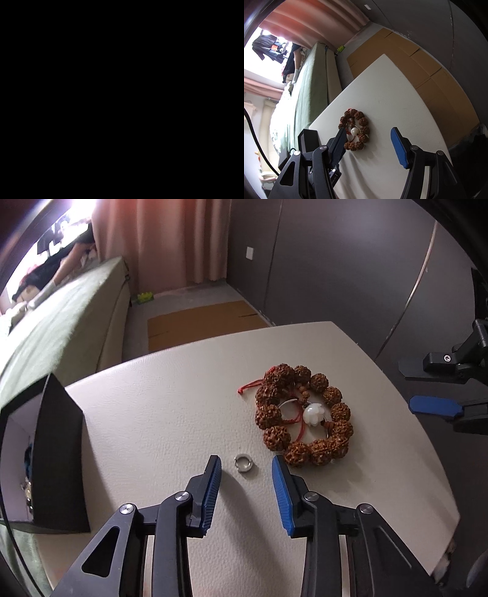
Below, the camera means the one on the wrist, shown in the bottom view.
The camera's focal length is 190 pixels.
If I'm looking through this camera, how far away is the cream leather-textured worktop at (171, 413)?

Roughly 14.3 centimetres from the viewpoint.

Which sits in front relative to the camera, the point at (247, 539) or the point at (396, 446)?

That's the point at (247, 539).

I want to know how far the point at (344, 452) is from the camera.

Approximately 12.3 centimetres.

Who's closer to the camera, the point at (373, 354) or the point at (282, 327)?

Closer: the point at (282, 327)

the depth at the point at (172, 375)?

It's about 16.3 centimetres away.

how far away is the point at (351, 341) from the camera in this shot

That's 22.3 centimetres.

